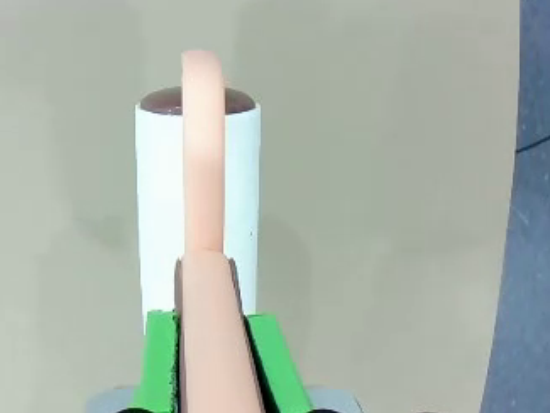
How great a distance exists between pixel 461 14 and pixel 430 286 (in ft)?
0.509

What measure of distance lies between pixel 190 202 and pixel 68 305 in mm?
206

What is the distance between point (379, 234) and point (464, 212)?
0.168 feet

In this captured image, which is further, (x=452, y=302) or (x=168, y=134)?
(x=452, y=302)

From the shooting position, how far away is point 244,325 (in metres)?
0.140

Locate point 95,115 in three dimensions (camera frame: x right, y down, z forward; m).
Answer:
(-0.097, -0.049, 0.320)

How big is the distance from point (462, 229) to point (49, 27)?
0.258m

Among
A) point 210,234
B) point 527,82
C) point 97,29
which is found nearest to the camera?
point 210,234

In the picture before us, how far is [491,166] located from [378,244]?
0.079 metres

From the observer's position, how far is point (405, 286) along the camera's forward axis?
1.128ft

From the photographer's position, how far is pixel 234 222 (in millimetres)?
183

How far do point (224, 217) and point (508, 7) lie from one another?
243 millimetres

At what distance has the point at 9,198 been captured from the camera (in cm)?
32.4

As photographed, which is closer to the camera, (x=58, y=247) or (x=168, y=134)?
(x=168, y=134)

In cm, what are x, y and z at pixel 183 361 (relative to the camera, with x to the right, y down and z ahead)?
(-1.9, 3.2, 12.3)

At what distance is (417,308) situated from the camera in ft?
1.137

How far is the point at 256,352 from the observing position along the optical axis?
13.1cm

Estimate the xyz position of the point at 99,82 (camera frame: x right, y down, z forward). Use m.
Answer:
(-0.095, -0.067, 0.317)

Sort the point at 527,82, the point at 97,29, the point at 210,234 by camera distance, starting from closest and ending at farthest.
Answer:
the point at 210,234
the point at 97,29
the point at 527,82

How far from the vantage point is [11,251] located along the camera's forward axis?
1.078 feet

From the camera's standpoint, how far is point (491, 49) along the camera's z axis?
32.4 cm

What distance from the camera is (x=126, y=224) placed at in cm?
33.0

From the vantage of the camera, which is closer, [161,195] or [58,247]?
[161,195]
